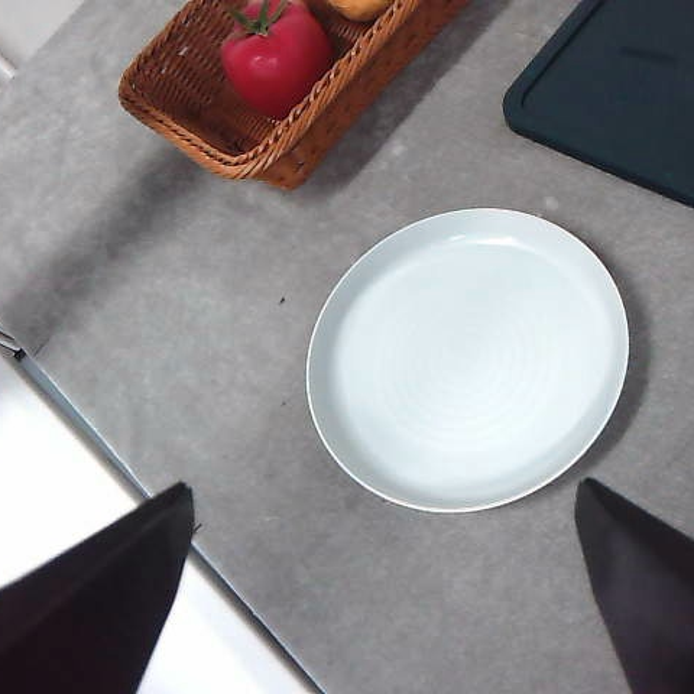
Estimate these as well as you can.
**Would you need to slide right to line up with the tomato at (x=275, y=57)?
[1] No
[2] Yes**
1

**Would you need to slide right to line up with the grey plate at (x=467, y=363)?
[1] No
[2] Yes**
2

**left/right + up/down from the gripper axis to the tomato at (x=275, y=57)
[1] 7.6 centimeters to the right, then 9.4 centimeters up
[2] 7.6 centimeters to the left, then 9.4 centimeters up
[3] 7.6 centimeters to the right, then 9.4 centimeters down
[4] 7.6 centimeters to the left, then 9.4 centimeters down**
2

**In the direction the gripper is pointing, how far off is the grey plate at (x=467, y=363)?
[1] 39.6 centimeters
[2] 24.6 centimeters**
2

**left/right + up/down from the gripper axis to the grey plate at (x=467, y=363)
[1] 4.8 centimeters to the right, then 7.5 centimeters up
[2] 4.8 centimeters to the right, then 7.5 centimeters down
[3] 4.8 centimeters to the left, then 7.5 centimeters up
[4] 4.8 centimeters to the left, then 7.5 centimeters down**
2

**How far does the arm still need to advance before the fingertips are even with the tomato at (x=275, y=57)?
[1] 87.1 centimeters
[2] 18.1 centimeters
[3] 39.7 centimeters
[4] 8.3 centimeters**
3

